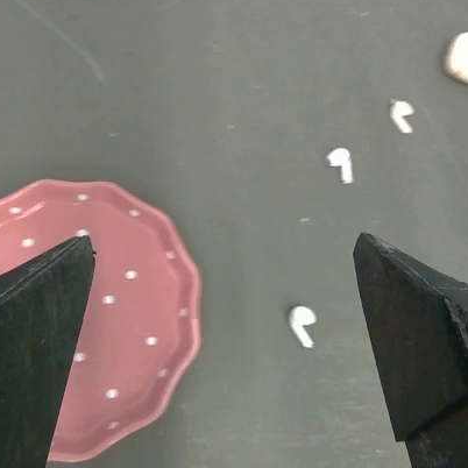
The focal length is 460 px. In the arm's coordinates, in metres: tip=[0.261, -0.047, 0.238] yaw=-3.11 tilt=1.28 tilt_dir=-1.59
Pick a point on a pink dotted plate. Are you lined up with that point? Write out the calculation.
Pink dotted plate: at (139, 340)
Spot straight below the gripper: (184, 324)
Gap right in the picture ≈ -0.033 m
Gap up in the picture ≈ -0.011 m
Picture right, in the arm's axes = (cos(yaw), sin(yaw)) = (cos(-3.11), sin(-3.11)) = (-1.000, -0.032)
Picture up, in the arm's axes = (-sin(yaw), cos(yaw)) = (0.032, -1.000)
Move = gap right × picture right + gap up × picture up = -0.033 × (-1.000, -0.032) + (-0.011) × (0.032, -1.000) = (0.033, 0.012) m
Goal = tip + move = (0.261, -0.047) + (0.033, 0.012) = (0.294, -0.035) m
Distance to move = √(0.033² + 0.012²) = 0.035 m
Lined up (within 0.02 m)? 0.035 ≥ 0.02, so no
